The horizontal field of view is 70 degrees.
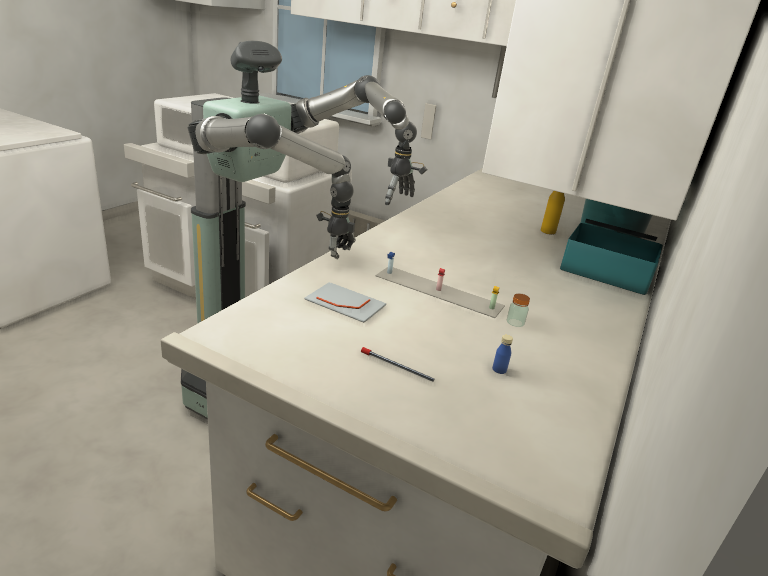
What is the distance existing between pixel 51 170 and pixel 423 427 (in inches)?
103.10

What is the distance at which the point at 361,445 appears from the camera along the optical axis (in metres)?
1.19

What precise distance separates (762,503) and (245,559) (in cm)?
173.0

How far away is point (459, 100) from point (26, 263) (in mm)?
2723

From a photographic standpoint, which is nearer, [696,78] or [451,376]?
[451,376]

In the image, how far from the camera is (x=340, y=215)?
71.69 inches

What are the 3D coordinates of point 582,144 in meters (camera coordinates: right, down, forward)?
(0.649, -0.469, 1.792)

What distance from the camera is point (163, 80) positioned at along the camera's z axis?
437.3 cm

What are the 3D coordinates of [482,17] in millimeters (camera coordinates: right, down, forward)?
(516, -1418, 2873)

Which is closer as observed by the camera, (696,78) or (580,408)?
(580,408)

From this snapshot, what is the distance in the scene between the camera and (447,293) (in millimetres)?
1833

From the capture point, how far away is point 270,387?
51.06 inches

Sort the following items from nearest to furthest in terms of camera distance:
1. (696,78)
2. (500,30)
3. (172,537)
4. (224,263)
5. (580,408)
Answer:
(580,408), (696,78), (172,537), (224,263), (500,30)

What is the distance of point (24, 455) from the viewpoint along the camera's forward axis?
7.207ft

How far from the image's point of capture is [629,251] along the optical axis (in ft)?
7.20

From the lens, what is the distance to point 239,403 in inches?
57.16

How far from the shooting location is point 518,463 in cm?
118.1

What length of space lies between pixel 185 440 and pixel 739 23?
2444 mm

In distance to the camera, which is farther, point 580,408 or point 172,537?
point 172,537

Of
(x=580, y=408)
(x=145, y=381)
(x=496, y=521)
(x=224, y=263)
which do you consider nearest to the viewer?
(x=496, y=521)

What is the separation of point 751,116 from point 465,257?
119.8 centimetres

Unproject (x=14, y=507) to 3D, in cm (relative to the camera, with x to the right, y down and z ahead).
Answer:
(-133.9, 79.6, 198.6)

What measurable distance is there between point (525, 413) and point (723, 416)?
36.10 inches
